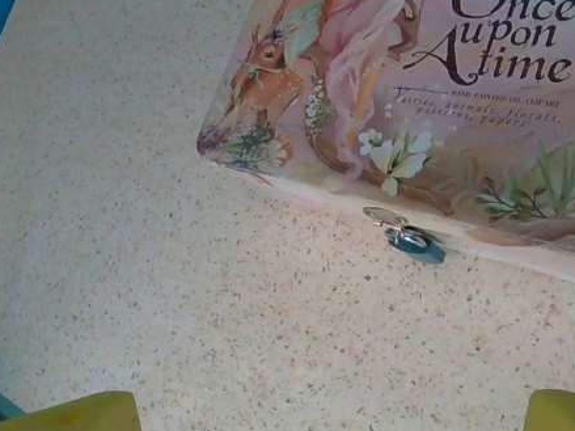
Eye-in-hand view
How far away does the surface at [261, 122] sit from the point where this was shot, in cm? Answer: ~27.7 cm.
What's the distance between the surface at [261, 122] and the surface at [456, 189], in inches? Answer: ~4.5 in.
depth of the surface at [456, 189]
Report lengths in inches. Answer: ~8.3 in.
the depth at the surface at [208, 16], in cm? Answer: ~45.9 cm.
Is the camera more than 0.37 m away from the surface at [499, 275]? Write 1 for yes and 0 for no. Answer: 0
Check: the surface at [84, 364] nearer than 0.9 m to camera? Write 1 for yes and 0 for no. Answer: 1
